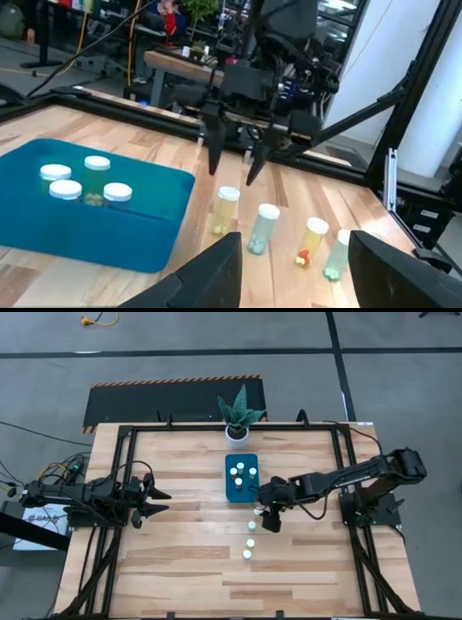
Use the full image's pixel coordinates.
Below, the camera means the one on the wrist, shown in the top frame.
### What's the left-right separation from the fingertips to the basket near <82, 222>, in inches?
7.1 inches to the left or so.

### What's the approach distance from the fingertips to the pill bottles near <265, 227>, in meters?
0.271 meters along the approach axis.

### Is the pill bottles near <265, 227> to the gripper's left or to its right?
From what I can see, left.

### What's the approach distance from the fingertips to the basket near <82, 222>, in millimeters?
Around 176 millimeters forward.

